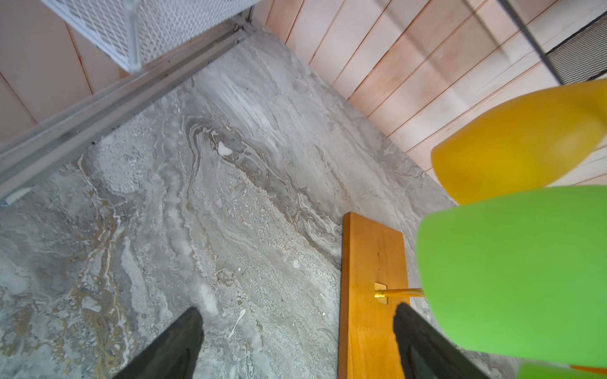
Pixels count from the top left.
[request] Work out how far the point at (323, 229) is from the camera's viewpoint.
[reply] ~12.8 in
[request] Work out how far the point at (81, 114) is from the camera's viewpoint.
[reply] ~9.1 in
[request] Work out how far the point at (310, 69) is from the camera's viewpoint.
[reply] ~18.2 in
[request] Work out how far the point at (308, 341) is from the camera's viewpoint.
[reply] ~10.1 in
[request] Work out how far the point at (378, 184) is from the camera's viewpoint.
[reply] ~16.8 in
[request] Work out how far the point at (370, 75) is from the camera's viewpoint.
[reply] ~17.7 in
